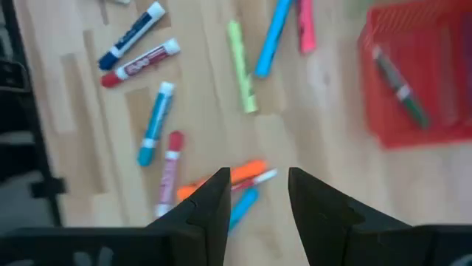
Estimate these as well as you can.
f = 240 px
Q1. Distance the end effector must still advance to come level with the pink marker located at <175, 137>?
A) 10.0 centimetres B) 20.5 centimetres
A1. B

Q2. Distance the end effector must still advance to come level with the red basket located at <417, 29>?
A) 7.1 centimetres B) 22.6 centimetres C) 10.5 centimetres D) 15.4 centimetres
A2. B

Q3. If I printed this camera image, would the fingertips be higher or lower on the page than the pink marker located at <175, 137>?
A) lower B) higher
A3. A

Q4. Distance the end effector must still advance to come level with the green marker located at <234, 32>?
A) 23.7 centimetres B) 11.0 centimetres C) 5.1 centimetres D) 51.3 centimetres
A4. A

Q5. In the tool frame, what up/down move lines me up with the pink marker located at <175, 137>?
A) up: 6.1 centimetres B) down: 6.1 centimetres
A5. B

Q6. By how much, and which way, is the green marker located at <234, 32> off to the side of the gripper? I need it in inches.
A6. Left: 0.5 inches.

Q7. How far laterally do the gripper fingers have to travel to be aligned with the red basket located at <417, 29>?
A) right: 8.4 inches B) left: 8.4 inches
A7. A

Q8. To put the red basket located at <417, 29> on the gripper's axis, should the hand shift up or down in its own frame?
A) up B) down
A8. A

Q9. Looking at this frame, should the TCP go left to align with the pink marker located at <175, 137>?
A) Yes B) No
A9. A

